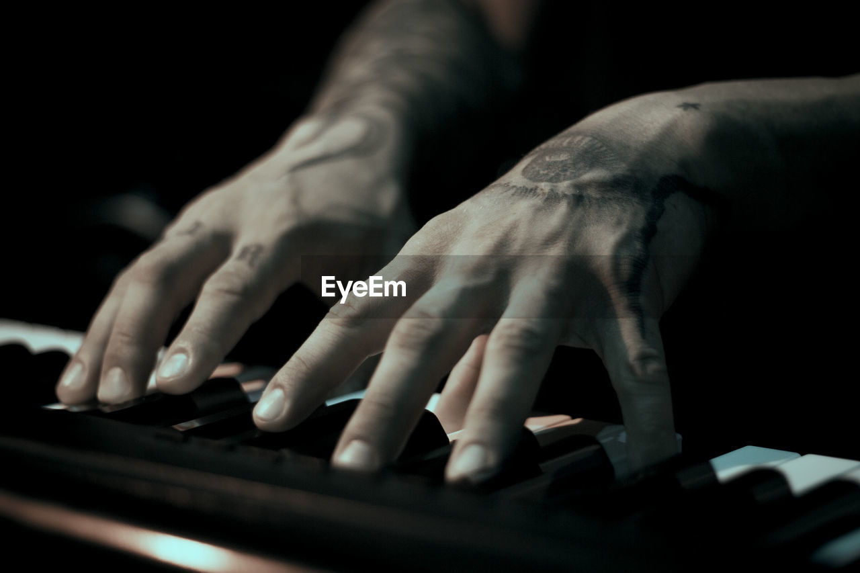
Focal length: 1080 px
Distance of the white piano key at (x=748, y=460) from the lens? Reply in plain English.
Depth: 15.2 inches.
